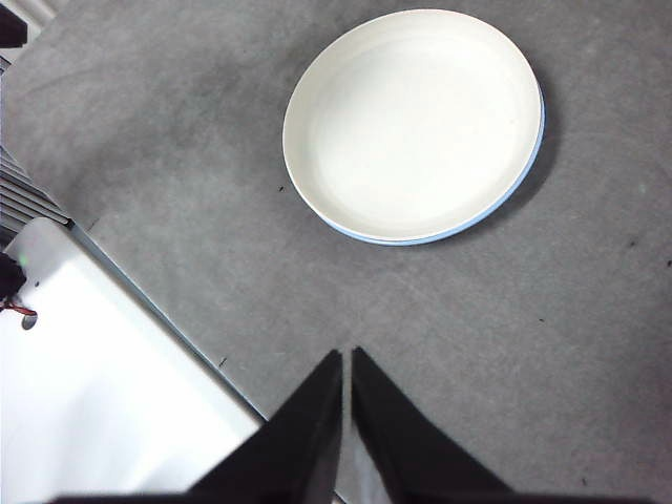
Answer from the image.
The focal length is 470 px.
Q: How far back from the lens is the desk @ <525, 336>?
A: 31.7 cm
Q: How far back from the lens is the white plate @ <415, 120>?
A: 40.1 cm
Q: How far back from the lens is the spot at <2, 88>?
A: 63.1 cm
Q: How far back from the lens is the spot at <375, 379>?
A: 10.2 cm
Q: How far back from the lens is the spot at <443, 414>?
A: 31.8 cm
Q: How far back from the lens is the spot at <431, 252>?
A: 36.2 cm
